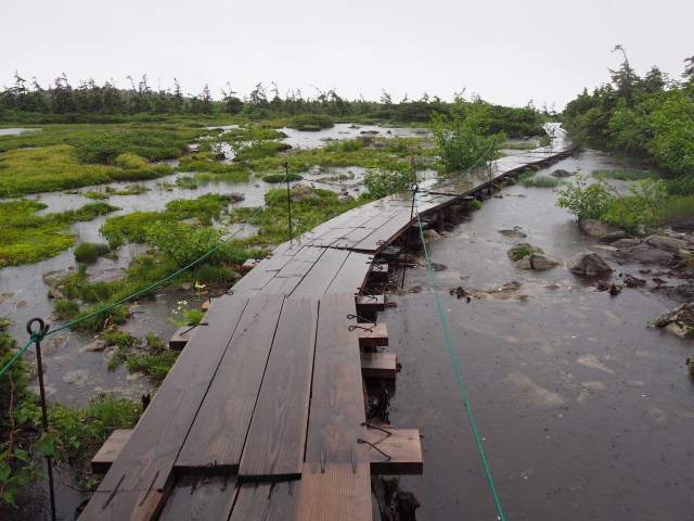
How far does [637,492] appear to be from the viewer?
4.26 meters

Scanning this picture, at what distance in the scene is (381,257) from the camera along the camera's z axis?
8602 millimetres

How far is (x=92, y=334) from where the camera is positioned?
7027 mm

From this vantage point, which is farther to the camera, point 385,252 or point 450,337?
point 385,252

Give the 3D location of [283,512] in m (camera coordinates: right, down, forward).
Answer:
(-0.36, 1.44, 2.71)

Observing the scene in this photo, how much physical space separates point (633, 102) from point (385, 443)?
104 ft

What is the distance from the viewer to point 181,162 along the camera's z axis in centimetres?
2494

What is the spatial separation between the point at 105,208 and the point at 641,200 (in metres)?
15.3

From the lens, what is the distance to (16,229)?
496 inches

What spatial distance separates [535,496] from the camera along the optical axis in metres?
4.25

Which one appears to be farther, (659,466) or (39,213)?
(39,213)

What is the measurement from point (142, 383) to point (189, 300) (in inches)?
96.1

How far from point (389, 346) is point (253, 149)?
23.1 m

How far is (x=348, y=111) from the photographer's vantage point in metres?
59.9

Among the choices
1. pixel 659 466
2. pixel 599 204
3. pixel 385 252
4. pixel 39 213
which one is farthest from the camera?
pixel 39 213

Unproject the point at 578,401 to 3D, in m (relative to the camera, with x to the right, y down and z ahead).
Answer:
(2.67, 1.62, 5.46)

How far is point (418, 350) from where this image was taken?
661 cm

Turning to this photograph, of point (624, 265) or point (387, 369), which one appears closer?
point (387, 369)

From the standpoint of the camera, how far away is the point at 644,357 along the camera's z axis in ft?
20.7

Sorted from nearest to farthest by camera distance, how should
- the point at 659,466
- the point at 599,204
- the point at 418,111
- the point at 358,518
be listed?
1. the point at 358,518
2. the point at 659,466
3. the point at 599,204
4. the point at 418,111

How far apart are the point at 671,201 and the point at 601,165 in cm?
1083

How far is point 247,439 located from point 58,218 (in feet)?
43.5

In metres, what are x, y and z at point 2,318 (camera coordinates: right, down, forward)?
(-5.30, 0.89, 7.31)
